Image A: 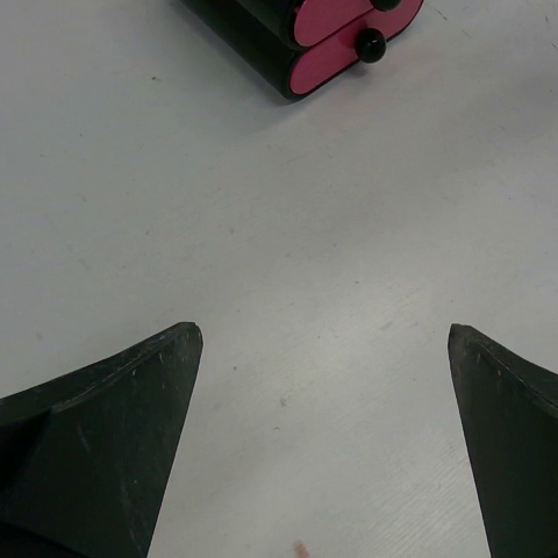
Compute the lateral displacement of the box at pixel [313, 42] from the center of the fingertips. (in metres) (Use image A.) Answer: left by 0.018
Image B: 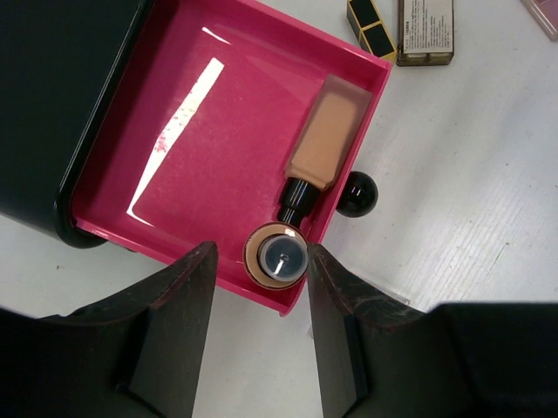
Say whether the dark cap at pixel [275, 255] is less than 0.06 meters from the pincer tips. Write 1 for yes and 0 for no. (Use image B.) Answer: 1
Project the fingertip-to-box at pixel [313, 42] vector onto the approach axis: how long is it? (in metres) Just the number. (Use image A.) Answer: 0.312
